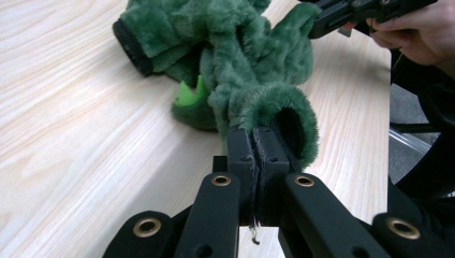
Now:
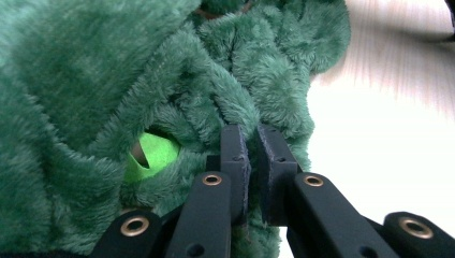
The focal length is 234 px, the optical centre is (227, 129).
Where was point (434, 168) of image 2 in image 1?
[361, 167]
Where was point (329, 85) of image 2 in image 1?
hidden
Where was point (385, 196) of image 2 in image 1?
[328, 176]
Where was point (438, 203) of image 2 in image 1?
[360, 186]
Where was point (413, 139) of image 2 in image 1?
[351, 149]
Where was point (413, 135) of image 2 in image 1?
[352, 147]
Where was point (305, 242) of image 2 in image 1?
on the gripper
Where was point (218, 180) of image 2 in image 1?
on the gripper
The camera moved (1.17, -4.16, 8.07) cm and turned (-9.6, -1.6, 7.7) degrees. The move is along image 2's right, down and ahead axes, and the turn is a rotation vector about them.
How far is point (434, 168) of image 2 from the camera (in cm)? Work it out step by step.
Match in image 1: (361, 167)
Lens distortion: small
With the camera's turn undone = (361, 167) rotated by (9.6, 1.6, -7.7) degrees = (370, 109)
Shift in x = 370 − 434 = -64 px
Pixels from centre = 370 − 227 = 143 px
Depth = (focal length × move right − pixels from centre × move ahead) / shift = (234 × 1.17 − 143 × 8.07) / (-64) = (273.78 − 1154.01) / (-64) = -880.23 / (-64) = 13.8 cm
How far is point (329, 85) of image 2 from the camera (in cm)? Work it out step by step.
Match in image 1: hidden, so can't triangulate
Depth by eye ≈ 15.6 cm
